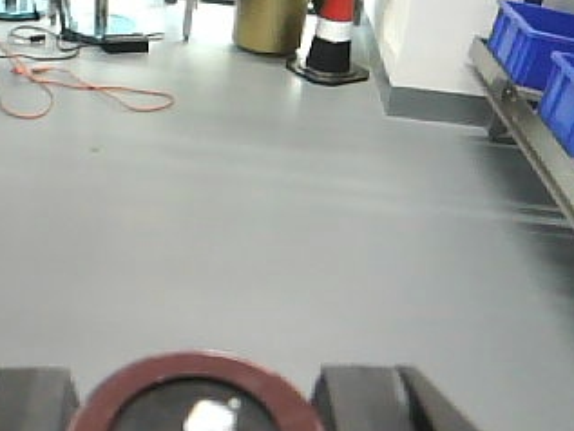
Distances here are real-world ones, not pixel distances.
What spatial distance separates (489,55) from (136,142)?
1.06m

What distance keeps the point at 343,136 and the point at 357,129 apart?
0.09 m

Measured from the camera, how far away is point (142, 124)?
2.75 metres

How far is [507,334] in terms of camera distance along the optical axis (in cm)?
205.9

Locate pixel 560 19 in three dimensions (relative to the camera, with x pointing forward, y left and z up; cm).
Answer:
(263.2, -76.0, 55.4)

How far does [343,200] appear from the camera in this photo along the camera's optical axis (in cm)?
249.4

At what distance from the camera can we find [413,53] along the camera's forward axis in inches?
115.44

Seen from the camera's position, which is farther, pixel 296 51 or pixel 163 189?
pixel 296 51

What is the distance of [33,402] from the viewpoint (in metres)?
0.10

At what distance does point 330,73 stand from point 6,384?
3.18m

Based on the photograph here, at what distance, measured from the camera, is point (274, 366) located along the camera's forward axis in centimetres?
184.4

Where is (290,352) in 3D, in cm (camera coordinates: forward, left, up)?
(189.3, -0.6, -28.3)

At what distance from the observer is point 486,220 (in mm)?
2495

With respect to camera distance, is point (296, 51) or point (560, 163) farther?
point (296, 51)

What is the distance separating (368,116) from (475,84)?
0.35 meters

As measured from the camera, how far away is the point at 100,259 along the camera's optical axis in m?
2.09

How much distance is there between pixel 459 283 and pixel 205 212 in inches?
25.61

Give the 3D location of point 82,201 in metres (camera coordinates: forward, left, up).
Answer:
(2.304, 0.529, 0.035)

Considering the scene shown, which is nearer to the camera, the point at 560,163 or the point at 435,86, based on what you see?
the point at 560,163

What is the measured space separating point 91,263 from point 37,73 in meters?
1.16

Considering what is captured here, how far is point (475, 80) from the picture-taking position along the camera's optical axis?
2959 millimetres
